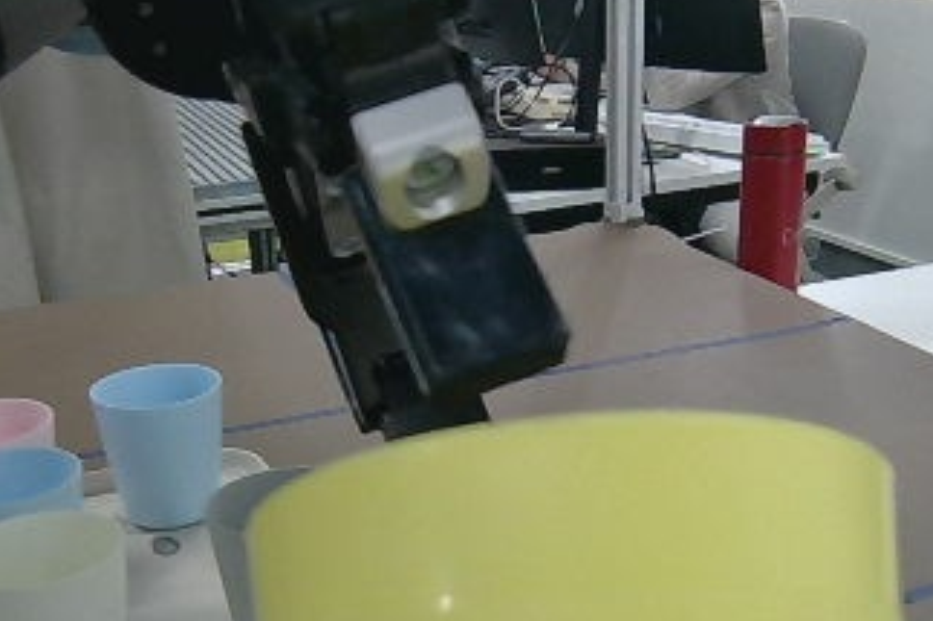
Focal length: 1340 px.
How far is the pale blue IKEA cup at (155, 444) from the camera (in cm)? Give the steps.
True size ≈ 10.2 cm
Edges: (155, 365), (155, 527)
Apparent size = 527 - 365 = 162 px
Distance = focal length · true size / apparent size = 1340 · 10.2 / 162 = 84.4 cm
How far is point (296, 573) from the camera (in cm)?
11.7
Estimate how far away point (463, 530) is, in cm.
10.6
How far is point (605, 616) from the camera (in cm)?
10.4
